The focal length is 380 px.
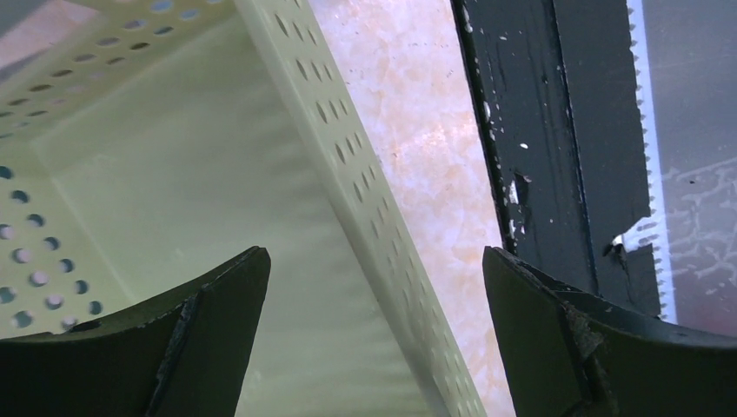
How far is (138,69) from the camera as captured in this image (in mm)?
207

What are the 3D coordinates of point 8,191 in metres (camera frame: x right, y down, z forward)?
(-0.201, -0.009, 0.204)

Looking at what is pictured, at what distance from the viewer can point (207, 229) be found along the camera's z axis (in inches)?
9.86

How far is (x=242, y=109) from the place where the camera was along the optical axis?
0.735 feet

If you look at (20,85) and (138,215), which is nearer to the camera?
(20,85)

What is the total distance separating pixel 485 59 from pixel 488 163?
0.074m

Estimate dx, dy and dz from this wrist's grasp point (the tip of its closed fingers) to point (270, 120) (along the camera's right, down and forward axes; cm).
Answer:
(-6.2, -7.2, 7.5)

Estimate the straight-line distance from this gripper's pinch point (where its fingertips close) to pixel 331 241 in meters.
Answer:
0.103

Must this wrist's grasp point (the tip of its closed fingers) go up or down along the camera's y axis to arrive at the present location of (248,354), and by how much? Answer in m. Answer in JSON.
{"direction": "down", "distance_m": 0.030}

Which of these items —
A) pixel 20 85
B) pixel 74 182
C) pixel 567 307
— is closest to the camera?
pixel 567 307

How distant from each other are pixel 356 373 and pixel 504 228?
6.15 inches

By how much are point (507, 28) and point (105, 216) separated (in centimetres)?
29.9

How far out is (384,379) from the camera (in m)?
0.268

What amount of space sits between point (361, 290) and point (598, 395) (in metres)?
0.193

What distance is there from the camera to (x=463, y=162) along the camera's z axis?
27.9 cm

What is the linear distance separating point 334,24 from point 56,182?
0.202m

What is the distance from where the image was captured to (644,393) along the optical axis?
0.197 ft

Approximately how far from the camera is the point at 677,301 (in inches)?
12.49

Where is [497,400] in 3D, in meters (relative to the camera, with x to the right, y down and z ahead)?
(0.107, 0.167, 0.324)

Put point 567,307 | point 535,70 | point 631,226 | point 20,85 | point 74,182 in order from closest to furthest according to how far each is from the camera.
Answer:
1. point 567,307
2. point 20,85
3. point 74,182
4. point 535,70
5. point 631,226

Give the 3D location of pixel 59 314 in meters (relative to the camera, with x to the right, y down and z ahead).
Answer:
(-0.180, 0.061, 0.212)

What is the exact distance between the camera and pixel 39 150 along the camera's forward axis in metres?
0.223

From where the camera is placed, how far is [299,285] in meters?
0.259

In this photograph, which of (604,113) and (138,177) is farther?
(604,113)

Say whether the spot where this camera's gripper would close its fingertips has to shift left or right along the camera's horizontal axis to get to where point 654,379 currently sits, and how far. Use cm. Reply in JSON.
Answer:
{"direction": "right", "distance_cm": 4.4}

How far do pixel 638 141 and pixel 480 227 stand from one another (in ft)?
0.450
